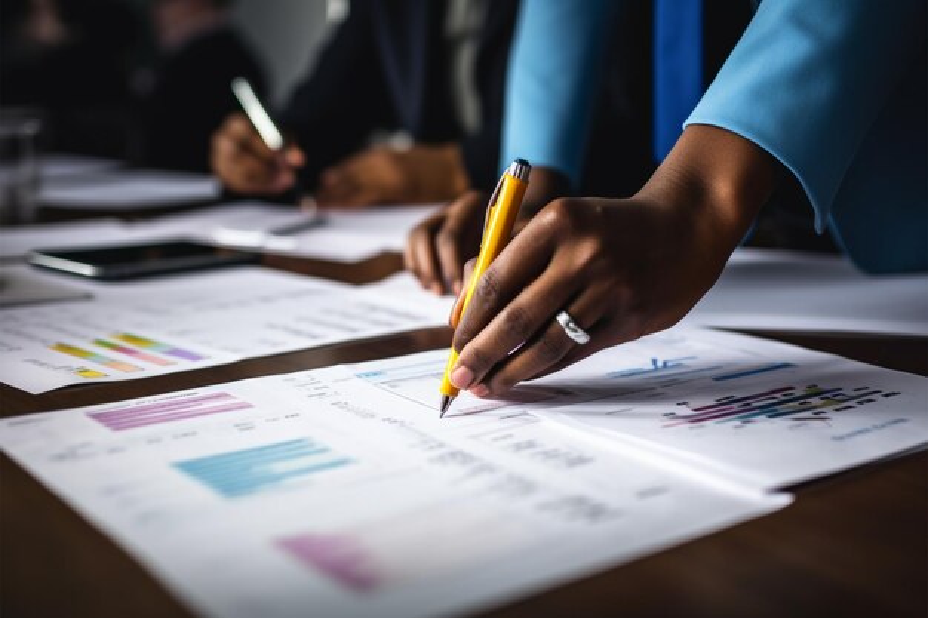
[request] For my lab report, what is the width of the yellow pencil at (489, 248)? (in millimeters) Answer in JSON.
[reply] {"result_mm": 10}
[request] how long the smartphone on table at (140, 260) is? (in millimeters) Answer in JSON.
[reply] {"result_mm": 168}
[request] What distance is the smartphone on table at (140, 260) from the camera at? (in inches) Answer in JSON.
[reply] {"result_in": 40.5}
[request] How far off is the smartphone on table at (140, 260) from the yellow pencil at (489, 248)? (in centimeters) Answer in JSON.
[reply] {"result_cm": 42.7}
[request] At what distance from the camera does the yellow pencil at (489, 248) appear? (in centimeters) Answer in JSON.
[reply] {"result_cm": 68.1}
